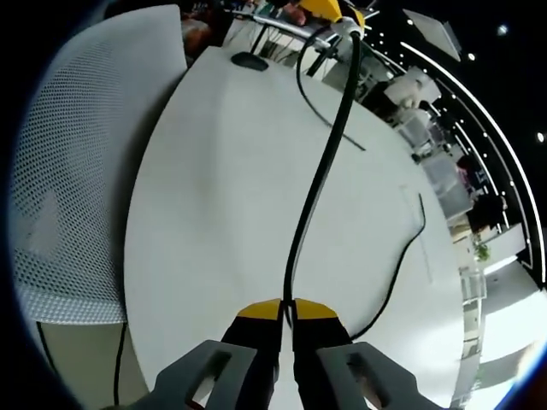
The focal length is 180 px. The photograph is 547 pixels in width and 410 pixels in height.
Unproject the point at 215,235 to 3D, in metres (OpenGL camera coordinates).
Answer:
(-0.059, -0.020, -0.153)

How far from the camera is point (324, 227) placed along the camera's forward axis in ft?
0.71

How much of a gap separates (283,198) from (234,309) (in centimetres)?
13.0

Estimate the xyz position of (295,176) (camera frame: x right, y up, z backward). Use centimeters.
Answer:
(1.8, 4.7, -23.3)

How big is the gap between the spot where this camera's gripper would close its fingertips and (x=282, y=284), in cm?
3.7

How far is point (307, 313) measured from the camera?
8.6 centimetres

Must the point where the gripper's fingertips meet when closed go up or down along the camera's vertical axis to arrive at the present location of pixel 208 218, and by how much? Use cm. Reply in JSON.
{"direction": "up", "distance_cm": 5.6}

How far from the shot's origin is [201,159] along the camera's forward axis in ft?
0.58

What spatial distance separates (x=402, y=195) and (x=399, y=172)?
126 millimetres

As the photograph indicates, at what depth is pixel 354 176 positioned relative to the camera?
1.016 feet

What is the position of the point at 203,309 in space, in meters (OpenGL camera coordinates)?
(-0.062, -0.078, -0.120)

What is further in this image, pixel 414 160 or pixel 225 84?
pixel 414 160

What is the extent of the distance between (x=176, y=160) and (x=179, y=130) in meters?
0.05

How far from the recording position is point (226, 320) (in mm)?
124

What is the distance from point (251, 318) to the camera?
80mm

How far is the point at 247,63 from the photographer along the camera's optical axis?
12.69 inches

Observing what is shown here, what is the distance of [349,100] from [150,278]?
18.8 centimetres

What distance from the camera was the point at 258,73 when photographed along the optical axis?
1.122 feet

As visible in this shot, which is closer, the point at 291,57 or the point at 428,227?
the point at 428,227

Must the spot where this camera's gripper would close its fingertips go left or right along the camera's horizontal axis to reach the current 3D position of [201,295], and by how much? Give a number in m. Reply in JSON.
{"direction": "left", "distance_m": 0.069}

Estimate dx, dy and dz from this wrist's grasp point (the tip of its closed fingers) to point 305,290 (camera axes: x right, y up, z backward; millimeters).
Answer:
(20, -18, -45)

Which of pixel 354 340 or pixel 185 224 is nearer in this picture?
pixel 185 224

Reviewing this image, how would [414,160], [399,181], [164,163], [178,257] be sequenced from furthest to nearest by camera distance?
[414,160] → [399,181] → [164,163] → [178,257]

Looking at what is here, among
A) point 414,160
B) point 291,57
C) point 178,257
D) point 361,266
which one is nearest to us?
point 178,257

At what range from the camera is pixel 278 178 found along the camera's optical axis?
21.7 centimetres

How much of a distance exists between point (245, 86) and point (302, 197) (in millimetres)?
255

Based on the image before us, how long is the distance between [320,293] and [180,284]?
137 millimetres
